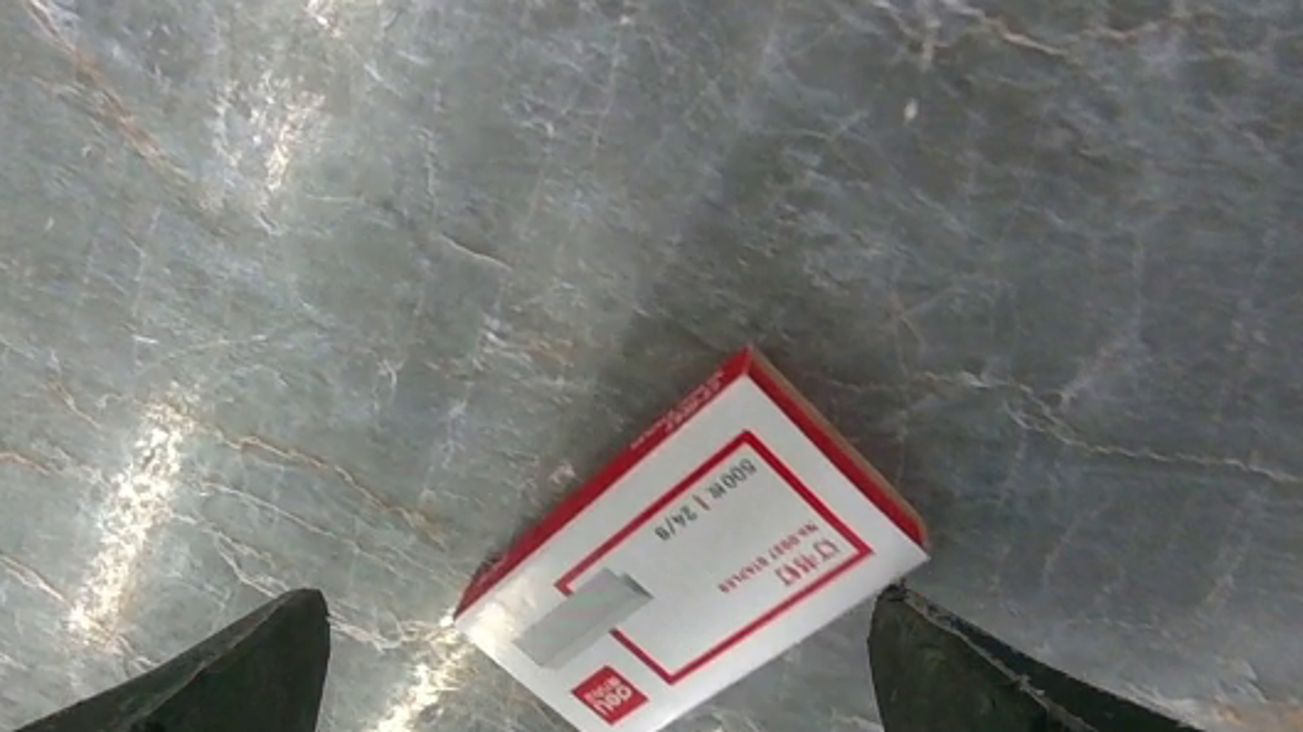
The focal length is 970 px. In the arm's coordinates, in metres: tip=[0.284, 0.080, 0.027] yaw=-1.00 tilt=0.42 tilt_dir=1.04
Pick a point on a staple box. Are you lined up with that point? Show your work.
Staple box: at (690, 548)
Spot straight below the gripper: (601, 591)
Gap right in the picture ≈ 0.014 m
Gap up in the picture ≈ 0.010 m
Picture right, in the arm's axes = (cos(yaw), sin(yaw)) = (cos(-1.00), sin(-1.00)) = (0.540, -0.841)
Picture up, in the arm's axes = (-sin(yaw), cos(yaw)) = (0.841, 0.540)
Move = gap right · picture right + gap up · picture up = 0.014 · (0.540, -0.841) + 0.010 · (0.841, 0.540) = (0.016, -0.006) m
Goal = tip + move = (0.284, 0.080) + (0.016, -0.006) = (0.300, 0.074) m
Distance to move = √(0.016² + (-0.006)²) = 0.017 m
Lined up (within 0.02 m)? 0.017 < 0.02, so yes
